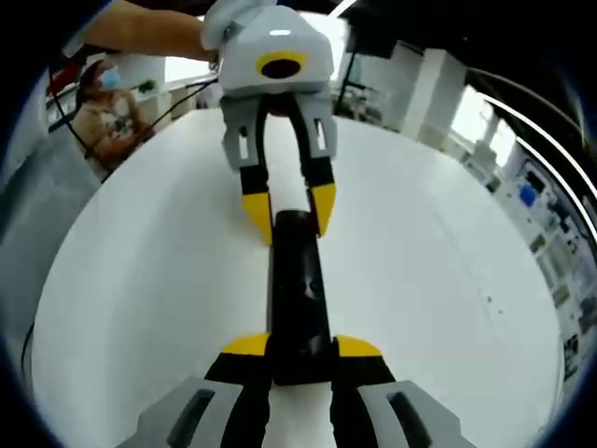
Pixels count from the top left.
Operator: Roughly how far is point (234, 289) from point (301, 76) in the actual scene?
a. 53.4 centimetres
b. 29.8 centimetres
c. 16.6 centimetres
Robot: c.
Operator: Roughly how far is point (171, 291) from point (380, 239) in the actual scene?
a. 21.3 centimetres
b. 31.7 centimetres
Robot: a.
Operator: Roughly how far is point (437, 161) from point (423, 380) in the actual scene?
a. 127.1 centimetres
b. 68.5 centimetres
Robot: b.
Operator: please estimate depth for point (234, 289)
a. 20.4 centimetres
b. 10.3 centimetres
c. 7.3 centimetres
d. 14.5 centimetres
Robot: d.
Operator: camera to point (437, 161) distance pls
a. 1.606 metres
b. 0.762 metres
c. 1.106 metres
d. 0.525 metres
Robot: d.
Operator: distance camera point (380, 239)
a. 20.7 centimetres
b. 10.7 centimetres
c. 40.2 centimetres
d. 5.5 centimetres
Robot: a.
